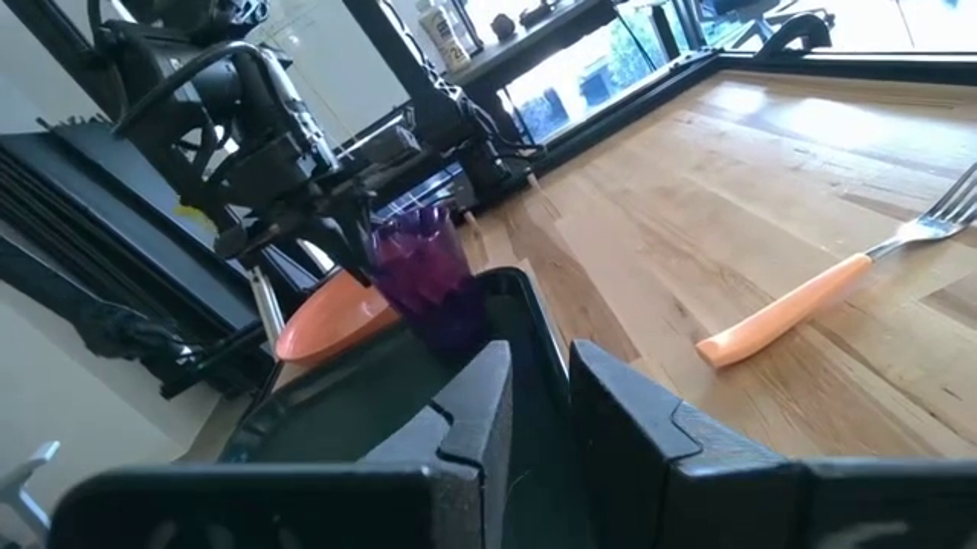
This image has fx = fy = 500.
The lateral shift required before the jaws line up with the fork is 25.3 centimeters to the right.
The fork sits 28.6 centimeters from the camera.
